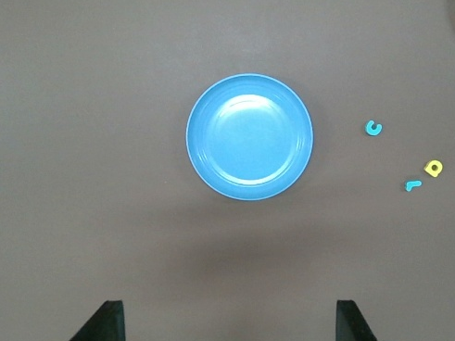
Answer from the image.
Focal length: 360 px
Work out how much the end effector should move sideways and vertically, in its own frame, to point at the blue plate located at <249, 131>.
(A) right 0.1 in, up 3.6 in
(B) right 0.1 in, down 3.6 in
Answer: A
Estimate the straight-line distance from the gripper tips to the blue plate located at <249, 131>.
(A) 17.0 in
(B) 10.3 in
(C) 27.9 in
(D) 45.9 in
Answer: A
